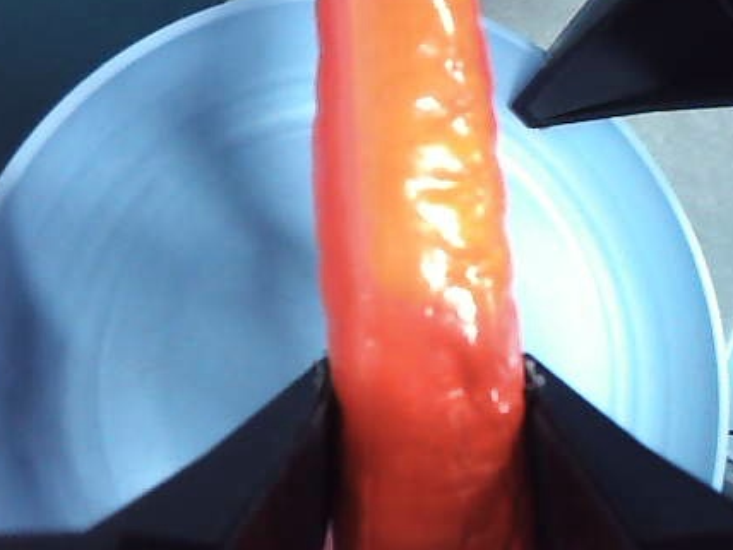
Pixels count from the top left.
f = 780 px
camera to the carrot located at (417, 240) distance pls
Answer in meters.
0.110 m
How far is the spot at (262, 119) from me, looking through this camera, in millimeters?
238 mm
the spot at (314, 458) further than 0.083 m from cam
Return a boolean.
True
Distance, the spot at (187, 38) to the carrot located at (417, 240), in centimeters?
12.7 cm
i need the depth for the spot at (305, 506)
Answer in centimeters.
10.5 cm
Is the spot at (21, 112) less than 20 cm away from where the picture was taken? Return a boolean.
False
